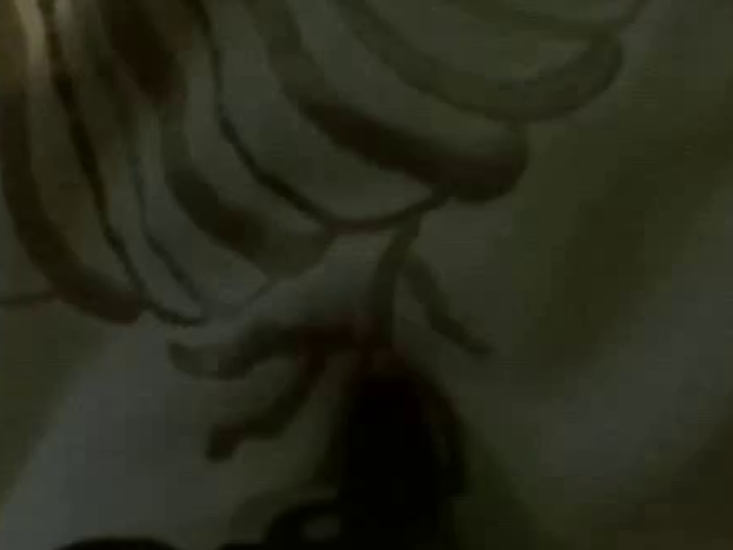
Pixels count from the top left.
The real-world distance between the point at (237, 422) and the point at (257, 262) is approximately 0.023m.
The distance separating the point at (657, 225) and the point at (392, 14) is roughly 0.043m.
The real-world distance between the point at (547, 177) and the point at (119, 412) is approximately 0.074m.
The estimated depth of the point at (257, 262) from the camera is 0.171m.
The scene depth at the point at (712, 180) is 0.147m.
